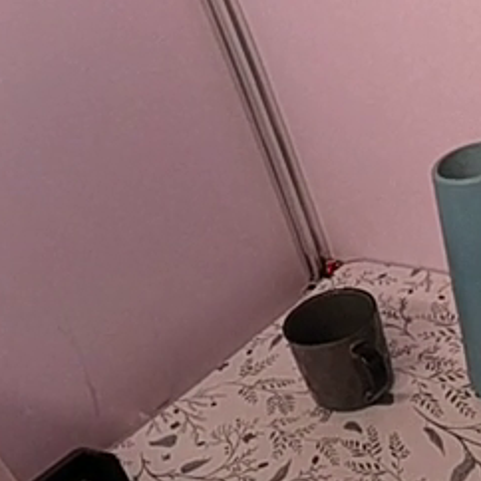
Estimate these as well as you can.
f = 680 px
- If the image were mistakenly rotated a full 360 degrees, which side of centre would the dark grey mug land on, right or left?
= right
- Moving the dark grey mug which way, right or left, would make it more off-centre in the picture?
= right
